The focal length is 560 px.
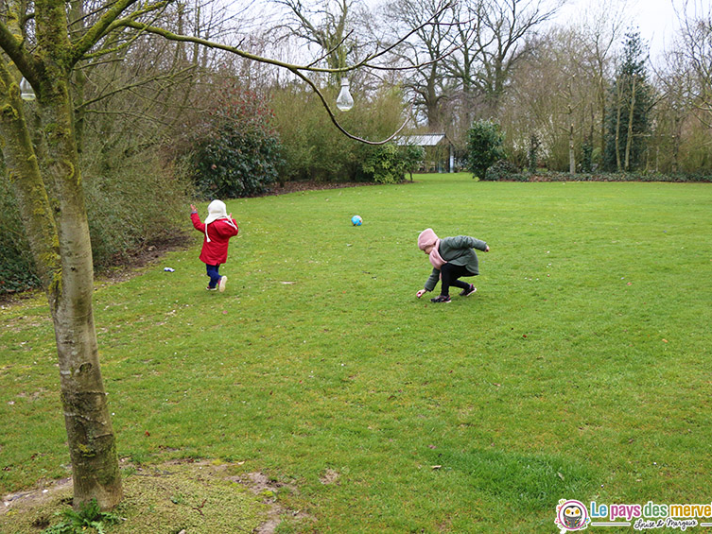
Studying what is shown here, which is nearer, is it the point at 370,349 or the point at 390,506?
the point at 390,506

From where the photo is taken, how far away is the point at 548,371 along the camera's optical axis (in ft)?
18.1

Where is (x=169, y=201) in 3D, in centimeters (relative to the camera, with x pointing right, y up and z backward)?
(-465, 163, -1393)

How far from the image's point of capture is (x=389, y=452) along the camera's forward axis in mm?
4119

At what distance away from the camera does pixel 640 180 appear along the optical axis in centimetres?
3188

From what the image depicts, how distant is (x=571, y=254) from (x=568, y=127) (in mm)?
28375

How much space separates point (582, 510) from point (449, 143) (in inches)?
1960

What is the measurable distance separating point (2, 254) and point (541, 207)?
1598cm

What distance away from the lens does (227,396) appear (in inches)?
205

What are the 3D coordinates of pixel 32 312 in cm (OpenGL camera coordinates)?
(-484, -68, -838)

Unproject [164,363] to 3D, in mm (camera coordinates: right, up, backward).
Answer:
(-2116, -1064, -6157)

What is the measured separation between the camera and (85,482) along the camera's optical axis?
3.02 metres

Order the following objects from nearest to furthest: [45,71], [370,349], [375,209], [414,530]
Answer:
1. [45,71]
2. [414,530]
3. [370,349]
4. [375,209]

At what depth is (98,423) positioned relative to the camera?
2992 mm

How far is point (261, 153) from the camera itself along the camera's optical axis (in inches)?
990

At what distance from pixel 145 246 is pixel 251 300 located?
5.84 meters

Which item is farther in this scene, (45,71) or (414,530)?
(414,530)

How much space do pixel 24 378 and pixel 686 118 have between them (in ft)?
118

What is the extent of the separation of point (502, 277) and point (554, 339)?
10.5ft

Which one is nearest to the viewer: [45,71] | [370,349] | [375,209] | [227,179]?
[45,71]

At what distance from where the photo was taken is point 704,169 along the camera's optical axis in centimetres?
3120

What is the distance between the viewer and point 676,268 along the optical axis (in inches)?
379

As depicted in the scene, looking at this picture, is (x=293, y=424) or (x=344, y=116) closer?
(x=293, y=424)
